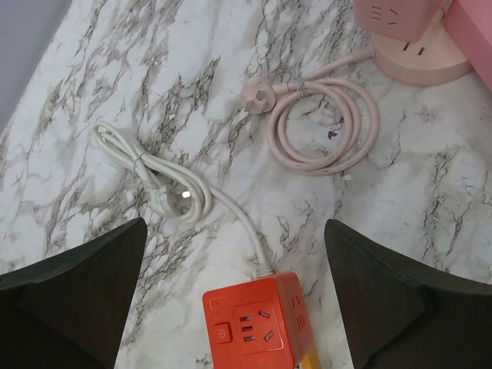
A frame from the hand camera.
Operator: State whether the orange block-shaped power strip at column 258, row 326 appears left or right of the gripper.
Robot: right
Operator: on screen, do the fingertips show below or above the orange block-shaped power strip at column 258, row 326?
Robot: above
